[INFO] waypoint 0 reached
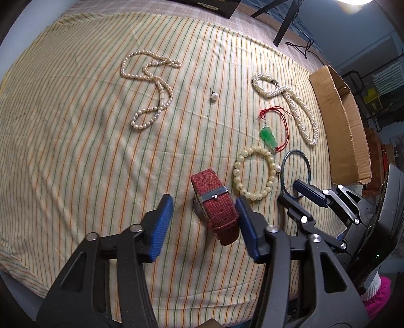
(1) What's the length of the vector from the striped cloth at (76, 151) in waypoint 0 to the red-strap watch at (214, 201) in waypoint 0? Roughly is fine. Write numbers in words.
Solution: one hundred thirty-six millimetres
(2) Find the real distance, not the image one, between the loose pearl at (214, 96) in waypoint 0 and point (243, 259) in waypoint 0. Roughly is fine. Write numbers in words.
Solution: one hundred ninety millimetres
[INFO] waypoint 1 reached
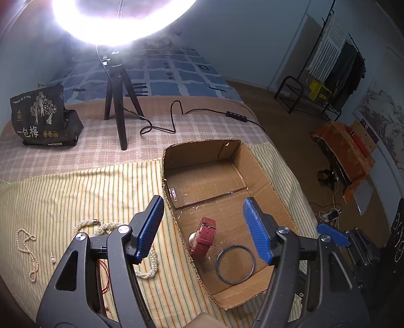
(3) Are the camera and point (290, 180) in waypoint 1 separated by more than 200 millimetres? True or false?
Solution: true
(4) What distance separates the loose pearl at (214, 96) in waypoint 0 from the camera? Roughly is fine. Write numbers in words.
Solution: one hundred seventy millimetres
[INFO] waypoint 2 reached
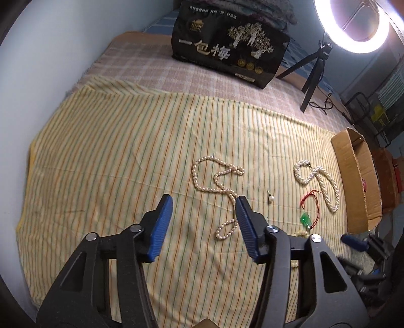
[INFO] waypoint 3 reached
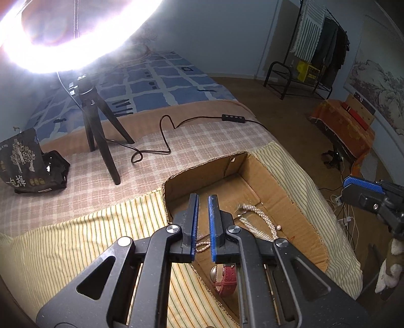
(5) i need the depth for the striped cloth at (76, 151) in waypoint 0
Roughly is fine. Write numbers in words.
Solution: one hundred fifteen millimetres
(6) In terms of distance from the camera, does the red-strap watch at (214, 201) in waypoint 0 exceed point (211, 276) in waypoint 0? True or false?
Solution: false
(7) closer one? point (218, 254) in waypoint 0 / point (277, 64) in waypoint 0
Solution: point (218, 254) in waypoint 0
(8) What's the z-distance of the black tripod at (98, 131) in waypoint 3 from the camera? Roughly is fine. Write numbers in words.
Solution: two hundred seventeen millimetres
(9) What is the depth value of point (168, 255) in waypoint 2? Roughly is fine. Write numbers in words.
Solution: one hundred fifty-one millimetres
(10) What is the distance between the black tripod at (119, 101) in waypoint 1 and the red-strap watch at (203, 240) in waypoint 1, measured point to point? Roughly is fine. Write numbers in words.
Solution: two hundred eighty-seven millimetres
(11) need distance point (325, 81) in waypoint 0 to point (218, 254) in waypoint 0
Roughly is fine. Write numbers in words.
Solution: three hundred sixty-three millimetres
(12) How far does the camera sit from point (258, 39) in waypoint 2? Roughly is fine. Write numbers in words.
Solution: two hundred thirty millimetres
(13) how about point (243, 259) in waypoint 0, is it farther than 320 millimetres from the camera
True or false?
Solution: false
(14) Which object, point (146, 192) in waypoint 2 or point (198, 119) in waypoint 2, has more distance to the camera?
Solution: point (198, 119) in waypoint 2
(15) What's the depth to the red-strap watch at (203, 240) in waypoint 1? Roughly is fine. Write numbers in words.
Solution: one hundred seventy-nine millimetres
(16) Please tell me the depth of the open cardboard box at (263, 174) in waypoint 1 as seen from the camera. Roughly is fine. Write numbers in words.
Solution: two hundred seventy-five millimetres
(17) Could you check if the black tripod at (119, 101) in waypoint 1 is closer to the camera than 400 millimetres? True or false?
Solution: true
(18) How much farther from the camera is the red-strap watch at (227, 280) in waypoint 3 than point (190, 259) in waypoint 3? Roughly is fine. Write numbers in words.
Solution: seventy-one millimetres
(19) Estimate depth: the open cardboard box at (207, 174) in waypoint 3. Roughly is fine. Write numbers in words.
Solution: two hundred fifty-six millimetres
